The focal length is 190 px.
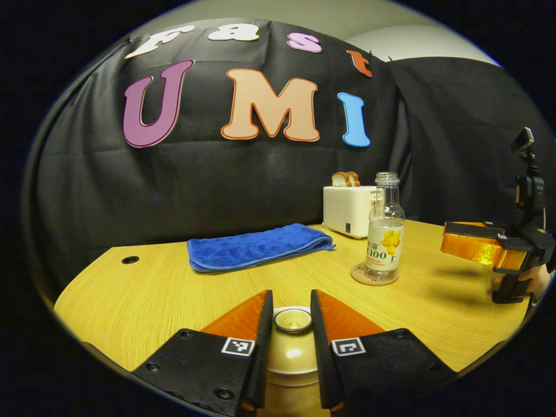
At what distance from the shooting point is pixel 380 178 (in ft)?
0.79

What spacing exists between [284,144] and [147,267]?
57.1 centimetres

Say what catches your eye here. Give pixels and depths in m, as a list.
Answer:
- folded blue towel (258,247): 0.409 m
- bottle (384,243): 0.243 m
- wooden table (154,289): 0.249 m
- teacup lid (292,351): 0.082 m

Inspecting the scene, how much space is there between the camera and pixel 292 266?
356 mm

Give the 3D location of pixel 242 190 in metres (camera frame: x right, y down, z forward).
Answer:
(-0.111, -0.063, 0.574)

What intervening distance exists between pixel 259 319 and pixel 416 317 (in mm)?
202

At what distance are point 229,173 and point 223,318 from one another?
50.7cm

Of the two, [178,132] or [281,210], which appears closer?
[178,132]

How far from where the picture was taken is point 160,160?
46.4 cm

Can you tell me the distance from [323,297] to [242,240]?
0.35 metres

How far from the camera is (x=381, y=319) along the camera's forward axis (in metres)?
0.16

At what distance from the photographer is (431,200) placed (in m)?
0.61

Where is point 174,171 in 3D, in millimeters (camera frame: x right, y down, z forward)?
(-314, -126, 487)

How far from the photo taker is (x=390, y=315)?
0.535 feet

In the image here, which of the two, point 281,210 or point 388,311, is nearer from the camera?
point 388,311

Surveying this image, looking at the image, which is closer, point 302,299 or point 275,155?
point 302,299

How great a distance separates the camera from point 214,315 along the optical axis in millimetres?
202

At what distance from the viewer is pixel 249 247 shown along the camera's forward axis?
1.348 ft
